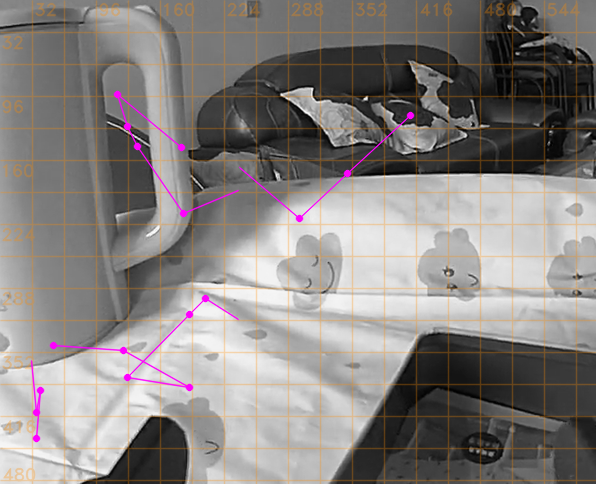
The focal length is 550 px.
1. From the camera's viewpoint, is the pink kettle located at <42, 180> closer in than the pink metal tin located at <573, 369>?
no
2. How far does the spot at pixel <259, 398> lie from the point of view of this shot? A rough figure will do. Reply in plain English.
The spot at pixel <259, 398> sits 274 mm from the camera.
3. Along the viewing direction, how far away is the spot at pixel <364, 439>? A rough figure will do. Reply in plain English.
Along the camera's viewing axis, the spot at pixel <364, 439> is 178 mm out.
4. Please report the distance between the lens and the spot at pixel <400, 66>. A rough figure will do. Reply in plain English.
The z-distance from the camera to the spot at pixel <400, 66> is 3037 mm.
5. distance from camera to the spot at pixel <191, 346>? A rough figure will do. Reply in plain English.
The spot at pixel <191, 346> is at a depth of 323 mm.
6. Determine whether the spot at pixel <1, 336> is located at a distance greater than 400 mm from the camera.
no
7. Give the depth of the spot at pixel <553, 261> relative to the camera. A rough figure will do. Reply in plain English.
The depth of the spot at pixel <553, 261> is 356 mm.
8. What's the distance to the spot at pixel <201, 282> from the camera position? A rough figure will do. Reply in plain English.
The distance between the lens and the spot at pixel <201, 282> is 388 mm.
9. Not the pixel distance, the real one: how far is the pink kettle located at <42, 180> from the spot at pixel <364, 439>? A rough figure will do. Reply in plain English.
From the pink kettle located at <42, 180> to the spot at pixel <364, 439> it is 242 mm.
